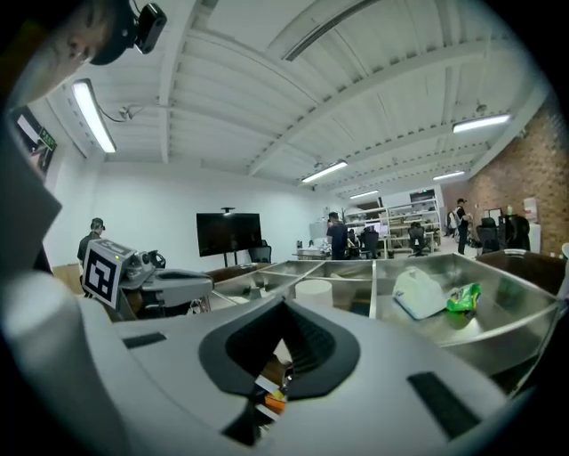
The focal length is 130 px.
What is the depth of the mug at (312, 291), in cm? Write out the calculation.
Real size ≈ 7.3 cm
Endpoints: (295, 289), (332, 294)
Size in pixels = √((332 - 295)² + (294 - 289)²) = 37 px
Depth = focal length × real size / size in pixels = 130 × 7.3 / 37 = 25.6 cm
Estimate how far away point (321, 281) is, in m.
0.287
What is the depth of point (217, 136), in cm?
189.1
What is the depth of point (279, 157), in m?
2.808
